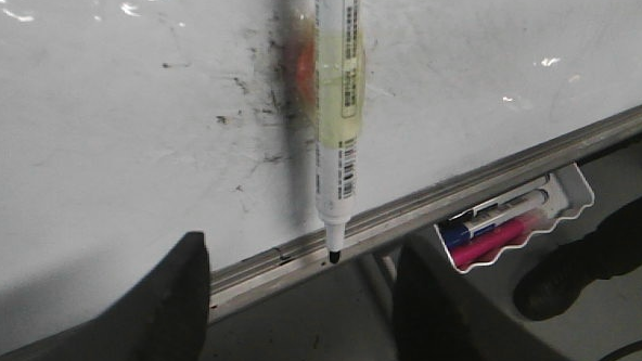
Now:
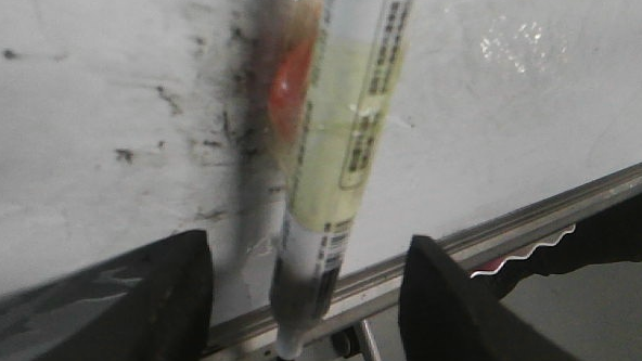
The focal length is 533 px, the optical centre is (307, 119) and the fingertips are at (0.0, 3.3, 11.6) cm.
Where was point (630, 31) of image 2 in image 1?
[549, 14]
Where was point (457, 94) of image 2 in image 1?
[421, 71]
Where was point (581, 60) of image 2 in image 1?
[515, 38]
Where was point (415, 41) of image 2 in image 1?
[381, 38]
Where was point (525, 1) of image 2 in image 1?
[453, 3]
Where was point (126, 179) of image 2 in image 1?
[223, 134]
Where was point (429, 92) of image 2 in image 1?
[401, 70]
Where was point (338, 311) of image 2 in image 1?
[369, 235]
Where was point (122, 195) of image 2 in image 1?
[222, 145]
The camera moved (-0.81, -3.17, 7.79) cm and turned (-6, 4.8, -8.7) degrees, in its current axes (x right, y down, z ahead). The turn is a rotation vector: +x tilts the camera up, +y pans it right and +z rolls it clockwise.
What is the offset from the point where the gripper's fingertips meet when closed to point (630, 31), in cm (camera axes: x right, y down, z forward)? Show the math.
In image 1: (549, 14)
Lens distortion: small
With the camera's turn undone = (549, 14) rotated by (6, -4.8, 8.7) degrees = (519, -6)
Disparity in x = 519 - 630 = -111 px
Pixels from centre = 519 - 307 = 212 px
Depth = (focal length * move right - pixels from centre * move ahead) / disparity = (533 * (-0.81) - 212 * 7.79) / (-111) = (-431.73 - 1651.48) / (-111) = -2083.21 / (-111) = 18.8 cm
Right of the camera ≈ 11.3 cm
Down from the camera ≈ -3.0 cm
Offset = (right, down, depth) - fingertips = (11.3, -3.0, 18.8) - (0.0, 3.3, 11.6) = (11.3, -6.3, 7.2) cm
Between the fingers? no
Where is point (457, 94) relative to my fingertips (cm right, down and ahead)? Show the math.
In image 1: (421, 71)
Lens distortion: small
With the camera's turn undone = (421, 71) rotated by (6, -4.8, 8.7) degrees = (386, 30)
Disparity in x = 386 - 457 = -71 px
Pixels from centre = 386 - 307 = 79 px
Depth = (focal length * move right - pixels from centre * move ahead) / disparity = (533 * (-0.81) - 79 * 7.79) / (-71) = (-431.73 - 615.41) / (-71) = -1047.14 / (-71) = 14.7 cm
Right of the camera = (x - centre x) * depth / focal length = (457 - 307) * 14.7 / 533 = 4.1 cm
Down from the camera = (y - centre y) * depth / focal length = (94 - 119) * 14.7 / 533 = -0.7 cm
Offset = (right, down, depth) - fingertips = (4.1, -0.7, 14.7) - (0.0, 3.3, 11.6) = (4.1, -4.0, 3.1) cm
Between the fingers? no
